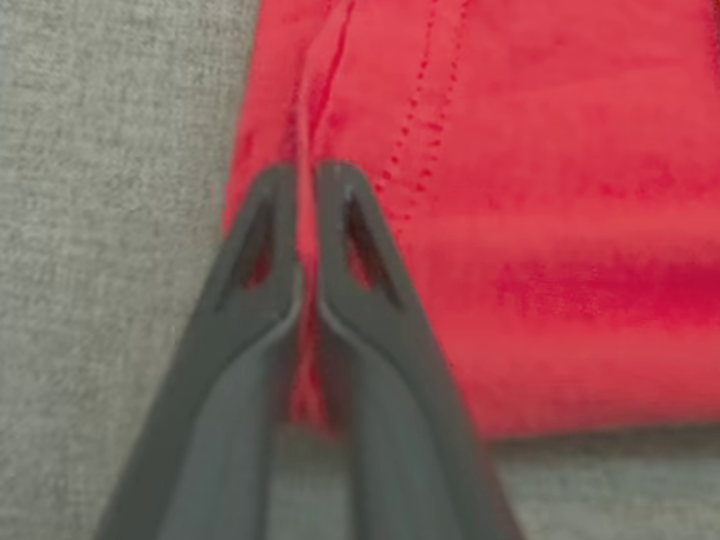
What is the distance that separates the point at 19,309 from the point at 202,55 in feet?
0.172

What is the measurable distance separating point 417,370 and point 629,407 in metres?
0.056

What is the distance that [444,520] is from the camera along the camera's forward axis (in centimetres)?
6.6

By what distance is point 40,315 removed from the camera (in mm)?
110

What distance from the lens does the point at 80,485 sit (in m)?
0.103

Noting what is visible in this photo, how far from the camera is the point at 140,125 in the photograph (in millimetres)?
125

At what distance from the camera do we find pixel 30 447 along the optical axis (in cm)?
10.3

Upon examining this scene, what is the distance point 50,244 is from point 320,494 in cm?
5.1

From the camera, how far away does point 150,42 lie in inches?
5.20

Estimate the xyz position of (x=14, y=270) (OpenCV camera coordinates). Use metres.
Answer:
(-0.048, 0.000, 0.111)

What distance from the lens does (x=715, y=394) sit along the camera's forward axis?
0.124m

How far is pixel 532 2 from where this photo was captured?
0.139m

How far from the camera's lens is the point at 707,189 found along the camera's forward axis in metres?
0.130

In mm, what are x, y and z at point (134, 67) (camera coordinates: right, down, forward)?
(-37, -34, 129)

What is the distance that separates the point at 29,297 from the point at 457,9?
0.271ft

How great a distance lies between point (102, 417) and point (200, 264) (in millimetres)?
25

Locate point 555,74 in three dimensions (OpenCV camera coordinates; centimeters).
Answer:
(3.3, -3.3, 13.4)
